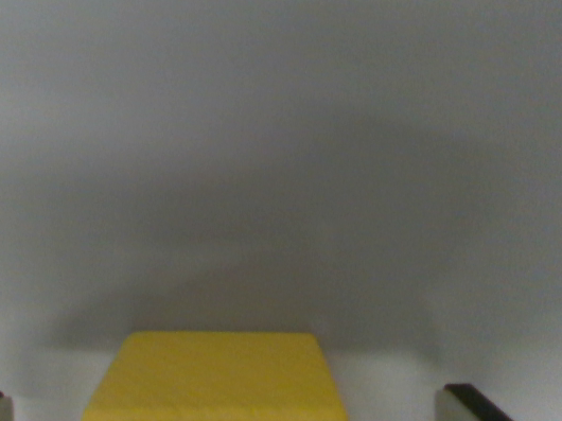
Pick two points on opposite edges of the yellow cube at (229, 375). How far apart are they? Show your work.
Real span ≈ 4.1 cm
Edge pixels: (104, 375), (331, 375)
Span in pixels = 331 - 104 = 227 px
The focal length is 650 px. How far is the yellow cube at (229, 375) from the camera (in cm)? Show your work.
Distance from the camera = focal length × real span / span in pixels = 650 × 4.1 / 227 = 11.7 cm
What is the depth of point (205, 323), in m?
0.147
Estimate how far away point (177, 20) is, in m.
0.142
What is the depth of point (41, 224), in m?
0.145
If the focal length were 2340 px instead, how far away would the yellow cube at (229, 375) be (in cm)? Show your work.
Distance from the camera = focal length × real span / span in pixels = 2340 × 4.1 / 227 = 42.3 cm
